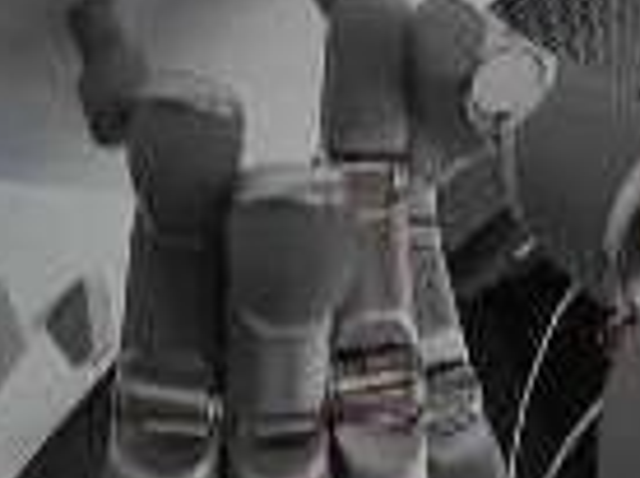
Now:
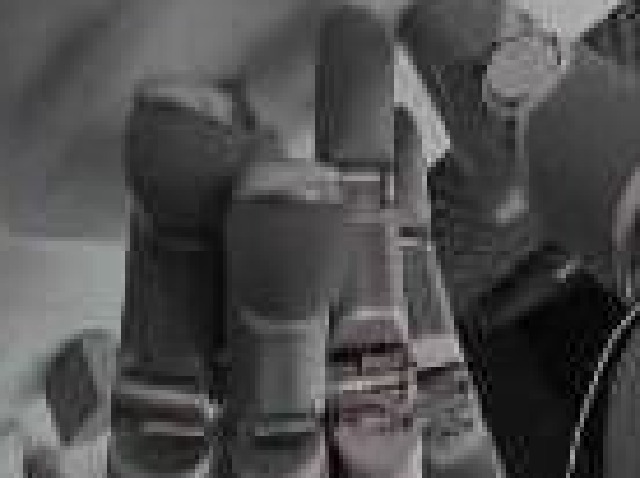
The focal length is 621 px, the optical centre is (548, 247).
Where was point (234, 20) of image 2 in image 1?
out of view
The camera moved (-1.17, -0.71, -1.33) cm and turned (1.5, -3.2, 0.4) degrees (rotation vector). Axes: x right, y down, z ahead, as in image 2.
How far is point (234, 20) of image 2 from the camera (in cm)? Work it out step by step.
Match in image 1: out of view, so can't triangulate
Depth by eye ≈ 10.0 cm
